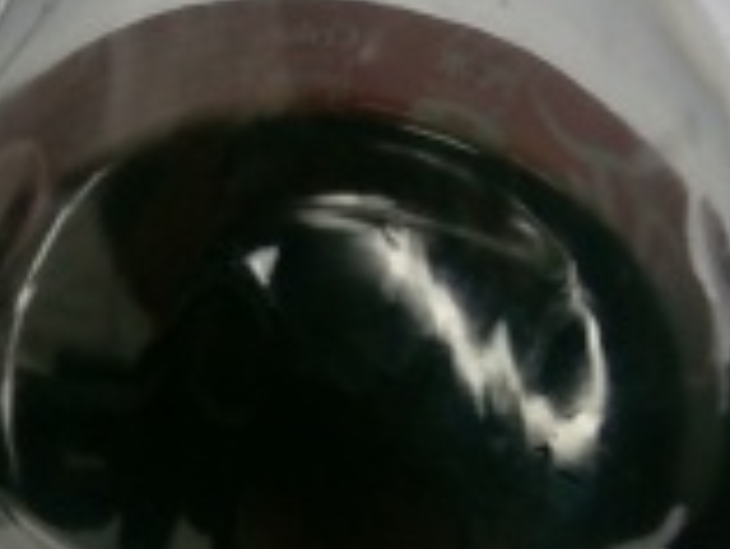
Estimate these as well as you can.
The picture puts the surface at (192, 272) at a depth of 6.8cm.
From the viewpoint of this photo, the bottle at (332, 379) is 6.7cm away.
The estimated depth of the surface at (430, 86) from the camera is 7.1cm.
The camera sees the surface at (699, 542) at a depth of 10.1cm.
The segment joining the bottle at (332, 379) and the surface at (44, 230) has a length of 2.3cm.
Looking through the camera, the surface at (685, 467) is about 8.1cm away.
Measured from the camera, the surface at (44, 230) is 7.1cm away.
